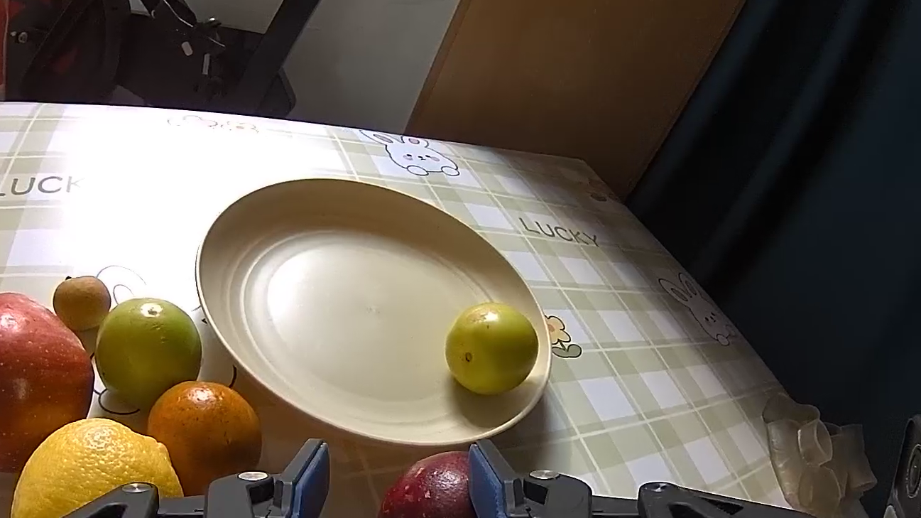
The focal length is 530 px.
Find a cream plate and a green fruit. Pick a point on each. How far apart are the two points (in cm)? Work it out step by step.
Cream plate: at (332, 288), depth ~ 29.5 cm
Green fruit: at (490, 345), depth ~ 25.3 cm
Difference in the image plane ~ 8.6 cm
Depth difference = 29.5 - 25.3 = 4.2 cm
Total distance = sqrt(difference in the image plane**2 + depth difference**2) = sqrt(8.6**2 + 4.2**2) = 9.6 cm
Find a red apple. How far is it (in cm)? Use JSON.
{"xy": [20, 374], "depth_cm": 14.0}
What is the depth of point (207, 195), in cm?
32.4
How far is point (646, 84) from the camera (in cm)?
57.0
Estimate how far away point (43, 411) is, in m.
0.145
